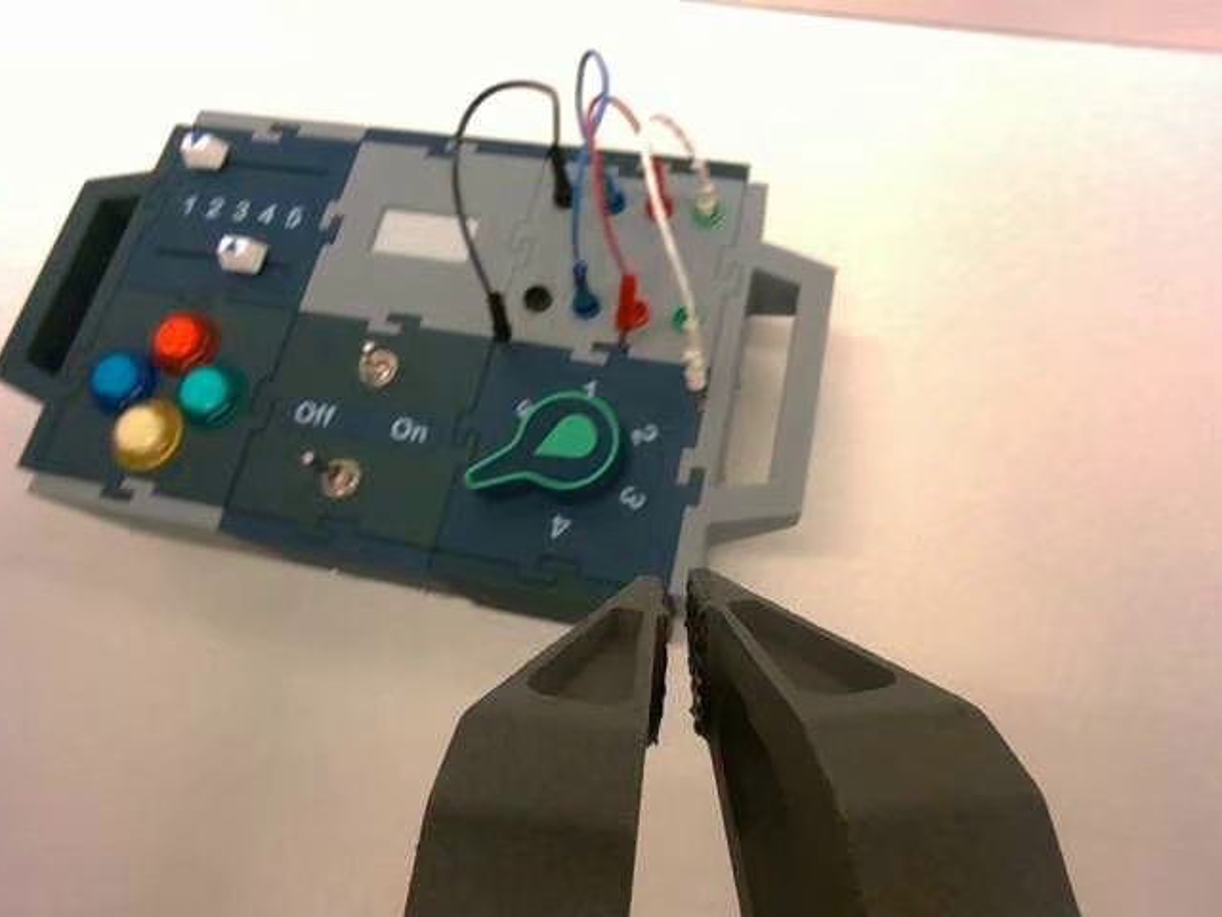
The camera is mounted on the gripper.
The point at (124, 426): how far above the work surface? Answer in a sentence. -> Relative to the work surface, the height of the point at (124, 426) is 9.5 cm.
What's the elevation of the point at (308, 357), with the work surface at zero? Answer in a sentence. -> Relative to the work surface, the height of the point at (308, 357) is 8.6 cm.
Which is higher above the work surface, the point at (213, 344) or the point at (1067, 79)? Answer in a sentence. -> Of the point at (213, 344) and the point at (1067, 79), the point at (213, 344) is higher.
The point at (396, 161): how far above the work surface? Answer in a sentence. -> Relative to the work surface, the height of the point at (396, 161) is 8.6 cm.
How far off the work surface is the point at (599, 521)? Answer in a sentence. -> Relative to the work surface, the height of the point at (599, 521) is 8.7 cm.
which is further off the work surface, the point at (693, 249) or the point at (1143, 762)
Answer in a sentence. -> Of the point at (693, 249) and the point at (1143, 762), the point at (693, 249) is higher.
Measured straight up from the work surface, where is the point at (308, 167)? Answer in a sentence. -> Measured up from the work surface, the point at (308, 167) is at 8.6 cm.
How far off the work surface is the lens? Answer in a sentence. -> The camera is 40.9 cm above the work surface.
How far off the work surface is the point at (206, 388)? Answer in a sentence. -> The point at (206, 388) is 9.5 cm above the work surface.
